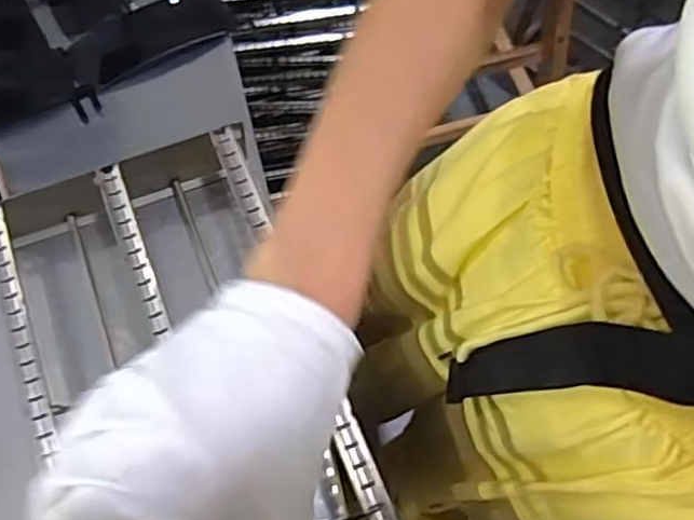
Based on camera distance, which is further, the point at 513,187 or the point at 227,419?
the point at 513,187

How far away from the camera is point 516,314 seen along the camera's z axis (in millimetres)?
406

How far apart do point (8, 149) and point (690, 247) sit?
50.3 cm

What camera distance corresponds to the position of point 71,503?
0.715ft

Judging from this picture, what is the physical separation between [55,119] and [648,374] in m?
0.48

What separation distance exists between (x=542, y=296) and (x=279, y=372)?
0.609 ft

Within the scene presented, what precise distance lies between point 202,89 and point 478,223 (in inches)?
11.42

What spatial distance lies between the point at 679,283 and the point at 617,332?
0.113ft

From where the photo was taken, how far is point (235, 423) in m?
0.24

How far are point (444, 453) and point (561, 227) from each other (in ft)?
0.98

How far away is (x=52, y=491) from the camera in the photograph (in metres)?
0.22

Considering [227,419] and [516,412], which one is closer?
[227,419]

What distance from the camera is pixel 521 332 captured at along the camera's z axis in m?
0.40

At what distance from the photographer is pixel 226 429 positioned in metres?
0.24

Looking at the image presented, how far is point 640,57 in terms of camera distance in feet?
1.24

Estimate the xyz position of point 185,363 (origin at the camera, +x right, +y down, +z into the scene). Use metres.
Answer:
(-0.062, 0.039, 0.254)

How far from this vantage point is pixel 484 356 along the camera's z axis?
0.43 metres

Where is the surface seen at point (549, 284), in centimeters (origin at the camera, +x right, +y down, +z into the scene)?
(10.5, 1.3, 38.3)

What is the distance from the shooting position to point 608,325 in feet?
1.14

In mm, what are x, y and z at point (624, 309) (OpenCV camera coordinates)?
(132, 24, 354)
